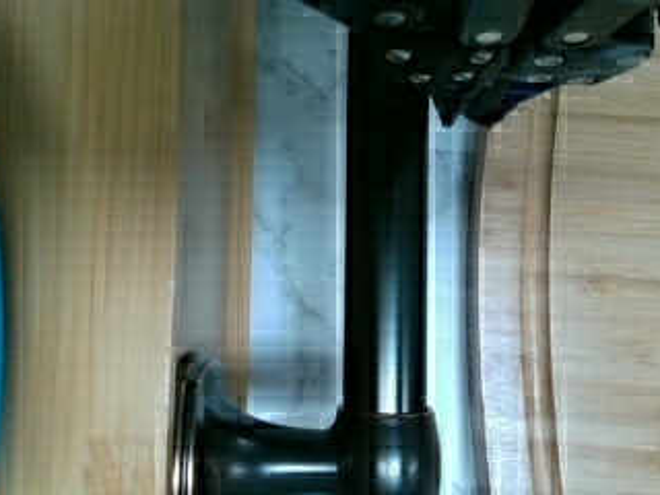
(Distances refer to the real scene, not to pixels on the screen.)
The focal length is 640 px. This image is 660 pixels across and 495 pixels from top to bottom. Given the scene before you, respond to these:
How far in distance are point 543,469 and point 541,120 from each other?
0.12m

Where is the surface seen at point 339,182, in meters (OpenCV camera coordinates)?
(0.003, -0.023, 0.220)

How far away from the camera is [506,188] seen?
8.66 inches

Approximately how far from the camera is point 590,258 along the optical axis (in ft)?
0.71

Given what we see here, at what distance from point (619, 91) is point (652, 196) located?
38mm

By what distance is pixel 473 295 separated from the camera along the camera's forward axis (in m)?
0.22

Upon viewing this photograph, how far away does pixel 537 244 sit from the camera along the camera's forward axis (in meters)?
0.22

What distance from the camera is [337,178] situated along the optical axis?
8.66 inches

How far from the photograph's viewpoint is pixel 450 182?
0.22 metres

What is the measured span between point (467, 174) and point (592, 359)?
0.249 ft

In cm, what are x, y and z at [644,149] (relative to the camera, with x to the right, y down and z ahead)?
(10.9, -3.4, 22.1)

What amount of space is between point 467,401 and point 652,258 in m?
0.08

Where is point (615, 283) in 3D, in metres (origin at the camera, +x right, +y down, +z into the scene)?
(0.098, 0.012, 0.217)

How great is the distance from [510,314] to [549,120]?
0.07m

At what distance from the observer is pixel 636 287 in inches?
8.55

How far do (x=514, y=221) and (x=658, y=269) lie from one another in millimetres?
52

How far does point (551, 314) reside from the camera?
0.711ft

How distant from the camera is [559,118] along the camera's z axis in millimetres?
221
